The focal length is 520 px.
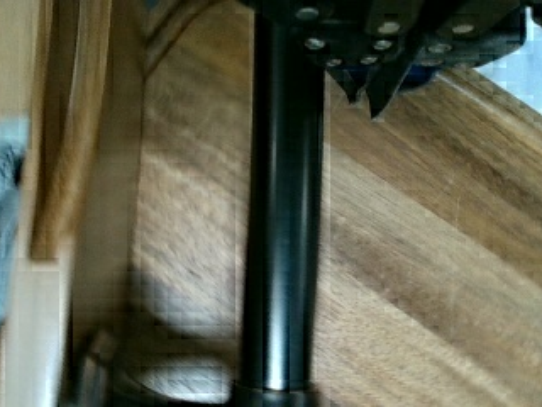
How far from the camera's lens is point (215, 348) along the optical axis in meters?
0.206

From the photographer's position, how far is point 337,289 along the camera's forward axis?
0.705ft

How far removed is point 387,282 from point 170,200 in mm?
95

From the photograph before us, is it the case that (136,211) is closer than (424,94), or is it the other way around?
(136,211)

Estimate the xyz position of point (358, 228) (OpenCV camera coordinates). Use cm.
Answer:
(3.6, 1.0, 21.9)

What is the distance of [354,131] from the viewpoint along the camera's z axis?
22.4cm

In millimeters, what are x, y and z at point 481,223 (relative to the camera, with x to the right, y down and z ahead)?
(91, 8, 228)

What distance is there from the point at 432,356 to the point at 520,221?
0.233ft

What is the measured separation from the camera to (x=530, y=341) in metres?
0.223

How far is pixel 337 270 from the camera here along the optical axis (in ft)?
0.708

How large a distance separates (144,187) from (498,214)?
0.151 m

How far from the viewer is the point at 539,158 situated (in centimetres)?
23.6

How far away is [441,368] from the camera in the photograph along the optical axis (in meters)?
0.216

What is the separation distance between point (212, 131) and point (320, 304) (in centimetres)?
8.4

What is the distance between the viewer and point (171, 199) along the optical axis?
0.211 meters

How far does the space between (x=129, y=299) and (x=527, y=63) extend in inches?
8.08

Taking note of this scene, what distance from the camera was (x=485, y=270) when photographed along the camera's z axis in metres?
0.225

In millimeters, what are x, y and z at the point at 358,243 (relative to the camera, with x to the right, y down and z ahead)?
(36, 17, 218)

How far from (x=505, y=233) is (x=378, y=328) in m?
0.070
